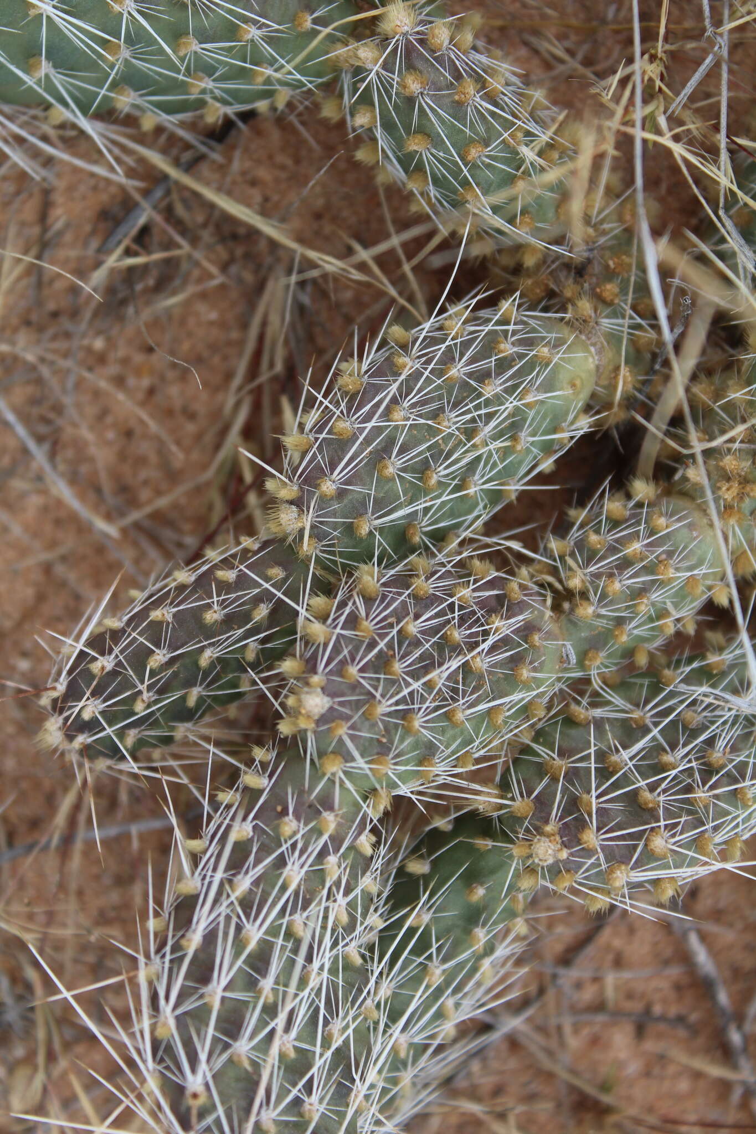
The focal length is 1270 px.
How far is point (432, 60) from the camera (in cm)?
23.0
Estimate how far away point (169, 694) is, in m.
0.234
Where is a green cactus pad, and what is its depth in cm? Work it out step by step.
Pixel: (453, 125)
Endpoints: (370, 39), (555, 233)
Size in the image = sqrt((555 - 370)^2 + (233 - 39)^2) = 268 px
Physical size: about 5.0 cm
Distance from the camera = focal length * physical size / size in the image = 1270 * 5.0 / 268 = 23.7 cm
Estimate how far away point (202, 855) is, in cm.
22.7
